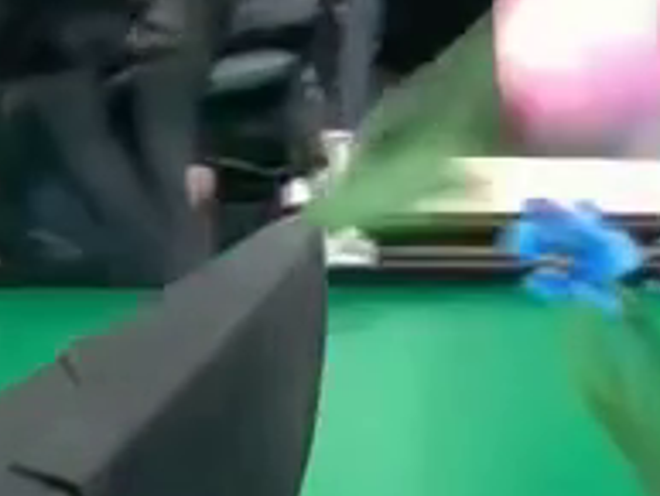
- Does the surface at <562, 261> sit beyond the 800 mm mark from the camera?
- no
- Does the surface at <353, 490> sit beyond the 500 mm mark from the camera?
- yes
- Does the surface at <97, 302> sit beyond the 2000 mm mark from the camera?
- no
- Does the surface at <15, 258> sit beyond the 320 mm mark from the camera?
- yes
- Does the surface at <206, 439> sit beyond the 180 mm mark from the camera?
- no
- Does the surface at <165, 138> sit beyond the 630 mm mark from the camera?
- no
